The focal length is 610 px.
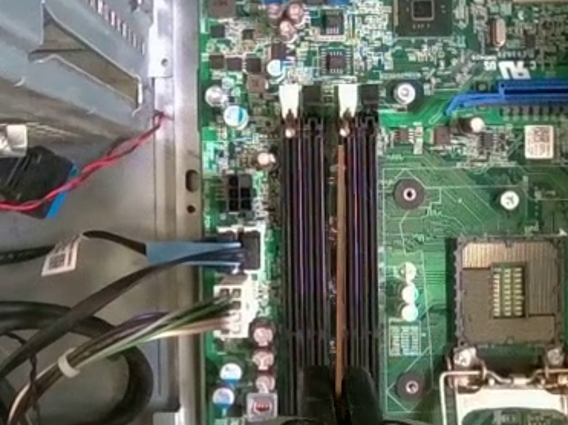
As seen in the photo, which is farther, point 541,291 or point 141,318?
point 541,291

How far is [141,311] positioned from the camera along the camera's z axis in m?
0.250

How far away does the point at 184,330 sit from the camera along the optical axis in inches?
7.61

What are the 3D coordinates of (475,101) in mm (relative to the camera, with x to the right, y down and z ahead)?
(69, -40, 218)

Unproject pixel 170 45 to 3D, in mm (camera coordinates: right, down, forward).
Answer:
(-46, -69, 246)

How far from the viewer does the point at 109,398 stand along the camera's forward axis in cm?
25.1

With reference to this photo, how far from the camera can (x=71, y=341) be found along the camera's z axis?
9.57 inches

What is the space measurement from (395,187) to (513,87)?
0.187 feet

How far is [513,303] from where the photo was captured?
23.5 cm

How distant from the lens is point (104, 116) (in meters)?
0.187

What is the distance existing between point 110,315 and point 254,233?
0.071m

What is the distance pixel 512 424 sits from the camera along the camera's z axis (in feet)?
0.778

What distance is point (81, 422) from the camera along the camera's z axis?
24.8 centimetres

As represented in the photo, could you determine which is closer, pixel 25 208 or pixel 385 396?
pixel 25 208

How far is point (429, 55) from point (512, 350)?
0.120 m

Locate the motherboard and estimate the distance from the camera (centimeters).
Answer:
(490, 74), 23.3 centimeters

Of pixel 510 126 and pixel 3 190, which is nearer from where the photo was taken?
pixel 3 190

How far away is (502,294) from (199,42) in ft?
0.504
